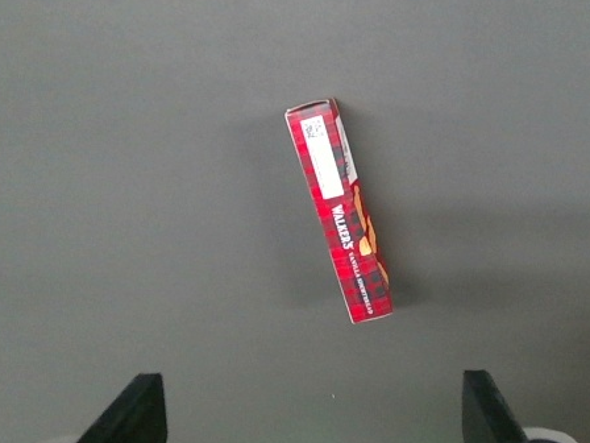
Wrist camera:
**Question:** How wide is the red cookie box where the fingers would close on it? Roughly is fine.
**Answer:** 4 centimeters

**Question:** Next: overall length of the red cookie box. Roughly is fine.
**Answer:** 21 centimeters

